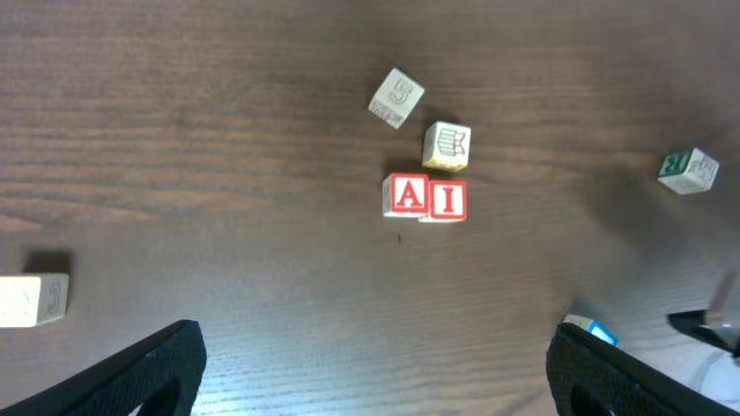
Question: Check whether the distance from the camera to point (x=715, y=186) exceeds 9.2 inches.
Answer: Yes.

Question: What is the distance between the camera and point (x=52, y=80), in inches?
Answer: 11

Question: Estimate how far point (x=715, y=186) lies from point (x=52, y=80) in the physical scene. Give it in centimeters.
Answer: 60

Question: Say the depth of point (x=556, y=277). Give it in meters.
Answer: 0.33

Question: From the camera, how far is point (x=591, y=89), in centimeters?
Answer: 36

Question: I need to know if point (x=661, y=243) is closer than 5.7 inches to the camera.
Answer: No.

